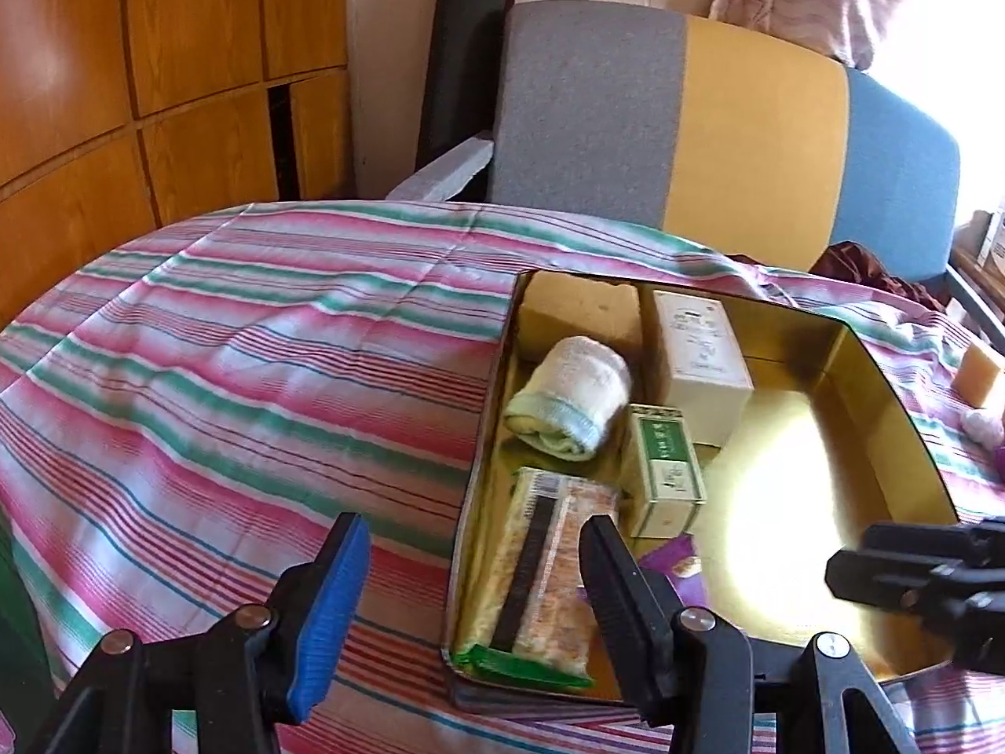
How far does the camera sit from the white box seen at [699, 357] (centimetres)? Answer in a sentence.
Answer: The camera is separated from the white box seen at [699, 357] by 25.7 centimetres.
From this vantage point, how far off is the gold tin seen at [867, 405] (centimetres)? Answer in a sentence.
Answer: In camera coordinates, the gold tin seen at [867, 405] has a depth of 26.4 centimetres.
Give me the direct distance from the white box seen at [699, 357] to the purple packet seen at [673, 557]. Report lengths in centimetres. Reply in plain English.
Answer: Straight-line distance, the white box seen at [699, 357] to the purple packet seen at [673, 557]: 12.8 centimetres.
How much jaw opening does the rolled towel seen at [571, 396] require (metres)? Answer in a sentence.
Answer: Width-wise, the rolled towel seen at [571, 396] comes in at 0.052 metres.
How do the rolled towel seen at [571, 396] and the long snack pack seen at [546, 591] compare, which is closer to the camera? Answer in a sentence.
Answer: Comparing how far the rolled towel seen at [571, 396] and the long snack pack seen at [546, 591] are from the camera, the nearer is the long snack pack.
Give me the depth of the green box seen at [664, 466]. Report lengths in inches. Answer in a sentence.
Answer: The estimated depth of the green box seen at [664, 466] from the camera is 8.6 inches.
